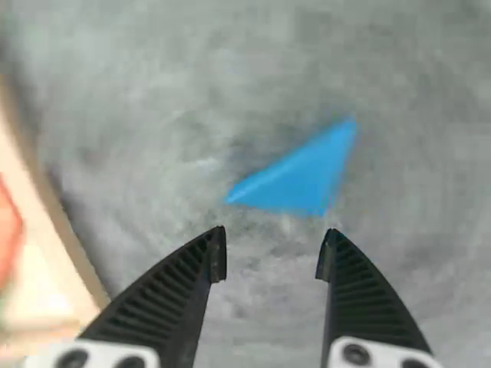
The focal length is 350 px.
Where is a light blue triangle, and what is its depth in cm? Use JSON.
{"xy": [299, 176], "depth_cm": 11.3}
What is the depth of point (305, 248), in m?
0.140
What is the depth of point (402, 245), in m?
0.138
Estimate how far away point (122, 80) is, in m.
0.116
